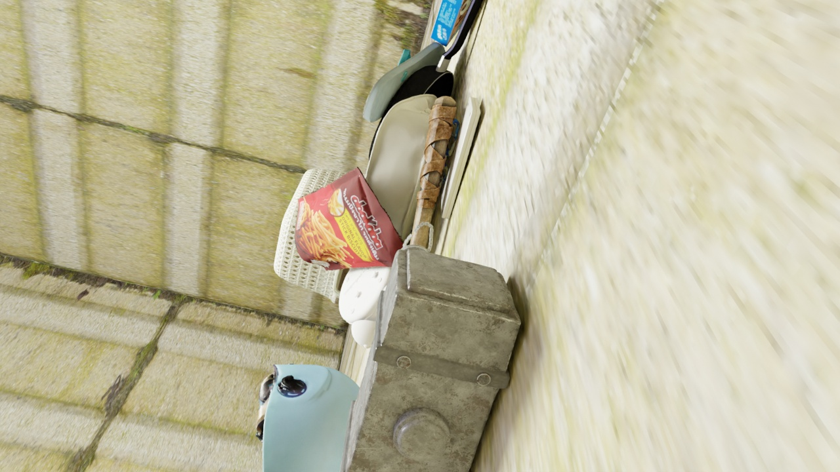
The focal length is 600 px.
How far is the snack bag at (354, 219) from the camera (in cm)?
83.2
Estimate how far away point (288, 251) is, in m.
0.981
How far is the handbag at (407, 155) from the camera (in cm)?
86.0
